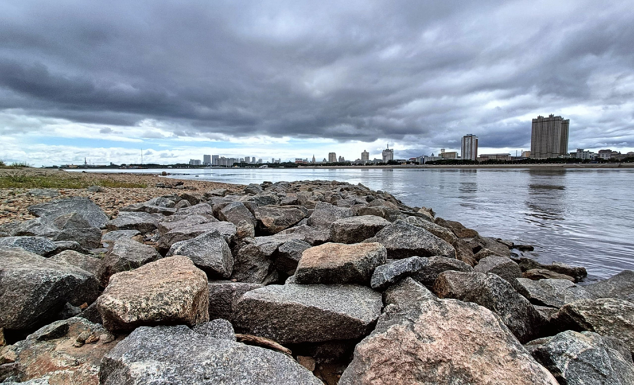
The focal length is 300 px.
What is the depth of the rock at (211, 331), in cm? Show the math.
Endpoints: (191, 328), (235, 335)
Actual size ≈ 31.1 cm
Size in the image = √((235 − 191)² + (335 − 328)²) = 45 px
Depth = focal length × actual size ÷ size in the image = 300 × 31.1 ÷ 45 = 207.3 cm
